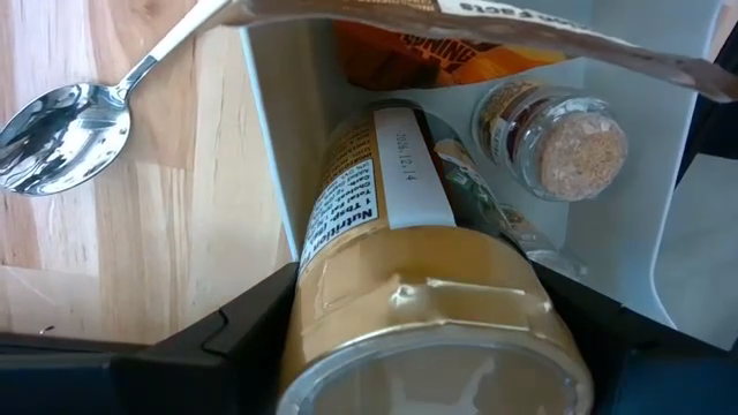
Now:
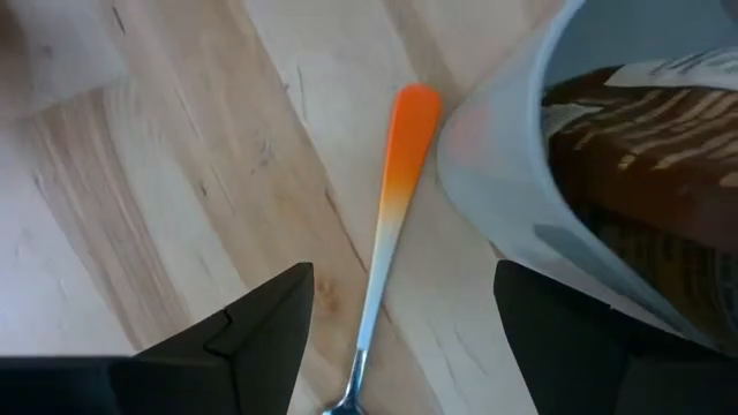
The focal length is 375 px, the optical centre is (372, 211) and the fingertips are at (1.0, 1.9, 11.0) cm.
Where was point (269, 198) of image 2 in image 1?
out of view
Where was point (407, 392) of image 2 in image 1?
[176, 120]
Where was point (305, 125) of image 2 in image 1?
out of view
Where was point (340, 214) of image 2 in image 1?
out of view
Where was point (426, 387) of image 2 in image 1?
[192, 128]
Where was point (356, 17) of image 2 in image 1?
out of view
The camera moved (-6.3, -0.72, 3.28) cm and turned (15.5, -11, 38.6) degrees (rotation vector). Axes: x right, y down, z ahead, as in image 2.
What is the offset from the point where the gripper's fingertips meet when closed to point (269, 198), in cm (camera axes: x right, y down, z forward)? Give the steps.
In image 1: out of view, so can't triangulate
Depth by eye ≈ 12.6 cm
Right of the camera = (x − centre x) × depth ÷ focal length = (269 − 372) × 12.6 ÷ 375 = -3.5 cm
Down from the camera = (y − centre y) × depth ÷ focal length = (198 − 211) × 12.6 ÷ 375 = -0.4 cm
Offset = (right, down, depth) − fingertips = (-3.5, -0.4, 12.6) − (1.0, 1.9, 11.0) = (-4.5, -2.3, 1.6) cm
Between the fingers? no
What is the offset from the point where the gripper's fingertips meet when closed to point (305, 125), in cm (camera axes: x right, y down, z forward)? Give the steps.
In image 1: out of view, so can't triangulate
Depth by eye ≈ 12.4 cm
Right of the camera = (x − centre x) × depth ÷ focal length = (305 − 372) × 12.4 ÷ 375 = -2.2 cm
Down from the camera = (y − centre y) × depth ÷ focal length = (125 − 211) × 12.4 ÷ 375 = -2.8 cm
Offset = (right, down, depth) − fingertips = (-2.2, -2.8, 12.4) − (1.0, 1.9, 11.0) = (-3.2, -4.7, 1.4) cm
Between the fingers? no
